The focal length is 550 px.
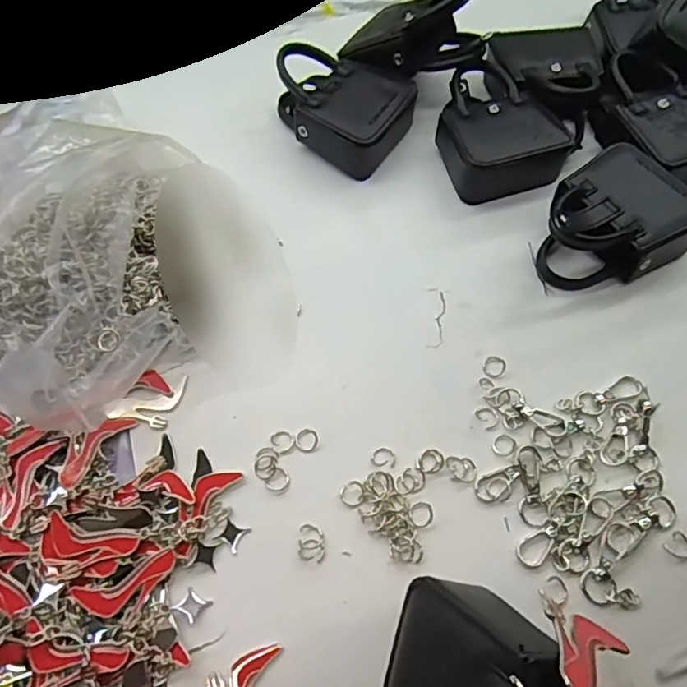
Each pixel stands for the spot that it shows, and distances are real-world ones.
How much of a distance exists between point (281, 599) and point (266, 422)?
0.089 m

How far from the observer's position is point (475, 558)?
10.55 inches

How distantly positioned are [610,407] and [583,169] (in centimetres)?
15.2

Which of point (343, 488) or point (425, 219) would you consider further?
point (425, 219)

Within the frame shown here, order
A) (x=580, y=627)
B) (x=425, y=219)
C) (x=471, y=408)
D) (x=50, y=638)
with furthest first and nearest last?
(x=425, y=219) > (x=471, y=408) > (x=50, y=638) > (x=580, y=627)

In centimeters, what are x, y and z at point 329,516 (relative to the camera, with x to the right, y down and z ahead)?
(-0.7, 8.7, 27.9)

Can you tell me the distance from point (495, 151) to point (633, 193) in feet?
0.283

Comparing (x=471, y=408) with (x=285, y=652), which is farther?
(x=471, y=408)

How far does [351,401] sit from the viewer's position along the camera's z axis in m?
0.310

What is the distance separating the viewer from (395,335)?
0.332 metres

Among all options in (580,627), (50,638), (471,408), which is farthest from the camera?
(471,408)

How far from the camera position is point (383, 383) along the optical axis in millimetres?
316

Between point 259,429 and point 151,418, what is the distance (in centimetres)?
6.0

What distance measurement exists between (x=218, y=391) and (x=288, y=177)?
0.165 m

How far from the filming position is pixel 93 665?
0.242m

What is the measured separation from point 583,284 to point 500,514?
15.2 centimetres

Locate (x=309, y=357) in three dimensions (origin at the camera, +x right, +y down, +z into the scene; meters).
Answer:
(-0.020, 0.008, 0.322)

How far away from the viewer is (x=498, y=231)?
36.9cm

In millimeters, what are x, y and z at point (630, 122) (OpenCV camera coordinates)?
(190, -146, 367)

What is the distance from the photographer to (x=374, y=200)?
1.259 feet

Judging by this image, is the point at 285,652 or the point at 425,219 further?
the point at 425,219

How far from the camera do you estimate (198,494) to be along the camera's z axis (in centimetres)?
28.1

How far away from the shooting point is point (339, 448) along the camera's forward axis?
0.970 ft
